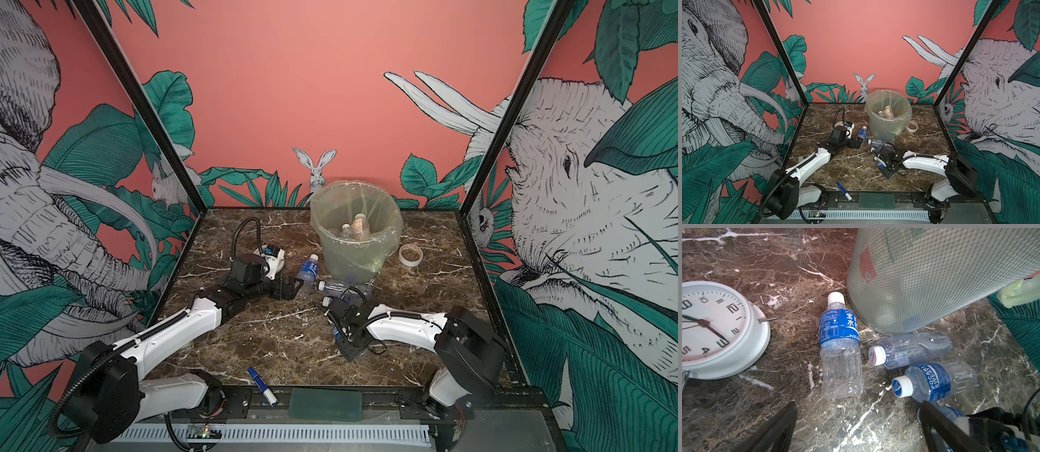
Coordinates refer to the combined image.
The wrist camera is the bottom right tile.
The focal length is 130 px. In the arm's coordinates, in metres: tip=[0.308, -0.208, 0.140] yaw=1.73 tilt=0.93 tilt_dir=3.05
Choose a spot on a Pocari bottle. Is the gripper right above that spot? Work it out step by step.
Pocari bottle: at (934, 380)
Spot straight below the gripper: (831, 402)
Gap right in the picture ≈ 0.154 m
Gap up in the picture ≈ 0.029 m
Picture right, in the arm's axes = (cos(yaw), sin(yaw)) = (cos(1.73), sin(1.73)) = (-0.159, 0.987)
Picture up, in the arm's axes = (-sin(yaw), cos(yaw)) = (-0.987, -0.159)
Move = gap right × picture right + gap up × picture up = 0.154 × (-0.159, 0.987) + 0.029 × (-0.987, -0.159) = (-0.053, 0.147) m
Target = tip + move = (0.308, -0.208) + (-0.053, 0.147) = (0.255, -0.061) m
Length of the move = √((-0.053)² + 0.147²) = 0.156 m
Lined up (within 0.02 m)? 0.156 ≥ 0.02, so no
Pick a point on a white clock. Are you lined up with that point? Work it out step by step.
White clock: at (714, 328)
Spot straight below the gripper: (831, 402)
Gap right in the picture ≈ -0.154 m
Gap up in the picture ≈ 0.079 m
Picture right, in the arm's axes = (cos(yaw), sin(yaw)) = (cos(1.73), sin(1.73)) = (-0.159, 0.987)
Picture up, in the arm's axes = (-sin(yaw), cos(yaw)) = (-0.987, -0.159)
Move = gap right × picture right + gap up × picture up = -0.154 × (-0.159, 0.987) + 0.079 × (-0.987, -0.159) = (-0.053, -0.165) m
Target = tip + move = (0.308, -0.208) + (-0.053, -0.165) = (0.255, -0.373) m
Length of the move = √((-0.053)² + (-0.165)²) = 0.173 m
Lined up (within 0.02 m)? 0.173 ≥ 0.02, so no
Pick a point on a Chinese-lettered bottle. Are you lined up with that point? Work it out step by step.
Chinese-lettered bottle: at (840, 345)
Spot straight below the gripper: (831, 402)
Gap right in the picture ≈ -0.002 m
Gap up in the picture ≈ 0.070 m
Picture right, in the arm's axes = (cos(yaw), sin(yaw)) = (cos(1.73), sin(1.73)) = (-0.159, 0.987)
Picture up, in the arm's axes = (-sin(yaw), cos(yaw)) = (-0.987, -0.159)
Move = gap right × picture right + gap up × picture up = -0.002 × (-0.159, 0.987) + 0.070 × (-0.987, -0.159) = (-0.069, -0.013) m
Target = tip + move = (0.308, -0.208) + (-0.069, -0.013) = (0.239, -0.221) m
Length of the move = √((-0.069)² + (-0.013)²) = 0.070 m
Lined up (within 0.02 m)? 0.070 ≥ 0.02, so no
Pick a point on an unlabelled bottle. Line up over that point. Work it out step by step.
Unlabelled bottle: at (911, 350)
Spot straight below the gripper: (831, 402)
Gap right in the picture ≈ 0.127 m
Gap up in the picture ≈ 0.078 m
Picture right, in the arm's axes = (cos(yaw), sin(yaw)) = (cos(1.73), sin(1.73)) = (-0.159, 0.987)
Picture up, in the arm's axes = (-sin(yaw), cos(yaw)) = (-0.987, -0.159)
Move = gap right × picture right + gap up × picture up = 0.127 × (-0.159, 0.987) + 0.078 × (-0.987, -0.159) = (-0.097, 0.113) m
Target = tip + move = (0.308, -0.208) + (-0.097, 0.113) = (0.211, -0.095) m
Length of the move = √((-0.097)² + 0.113²) = 0.149 m
Lined up already (within 0.02 m)? 0.149 ≥ 0.02, so no
